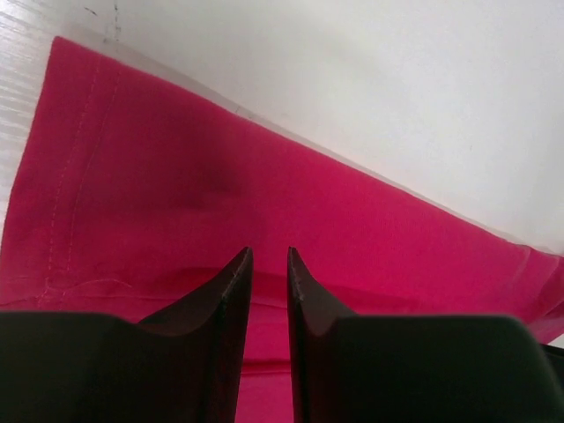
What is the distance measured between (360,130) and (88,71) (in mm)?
127

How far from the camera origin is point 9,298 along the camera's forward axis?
0.426ft

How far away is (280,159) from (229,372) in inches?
3.99

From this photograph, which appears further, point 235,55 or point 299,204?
point 299,204

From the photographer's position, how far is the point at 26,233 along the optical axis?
0.126 m

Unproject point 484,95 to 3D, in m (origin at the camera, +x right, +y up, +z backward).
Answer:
(0.127, 0.075, -0.215)

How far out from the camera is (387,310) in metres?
0.258

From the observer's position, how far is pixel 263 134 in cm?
15.9

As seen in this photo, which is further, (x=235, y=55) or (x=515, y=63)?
(x=515, y=63)

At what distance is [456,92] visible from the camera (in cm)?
20.3

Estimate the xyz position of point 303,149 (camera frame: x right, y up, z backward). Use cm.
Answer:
(1.1, 3.2, -17.2)

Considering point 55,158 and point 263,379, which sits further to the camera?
point 263,379

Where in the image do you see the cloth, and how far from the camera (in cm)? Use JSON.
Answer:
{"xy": [176, 176], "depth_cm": 14.7}

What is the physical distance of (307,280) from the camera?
0.106 metres

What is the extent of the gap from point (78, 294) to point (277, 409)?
174 millimetres

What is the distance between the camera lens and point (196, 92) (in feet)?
0.459

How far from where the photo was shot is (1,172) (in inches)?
4.80

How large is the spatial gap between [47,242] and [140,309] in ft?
0.169
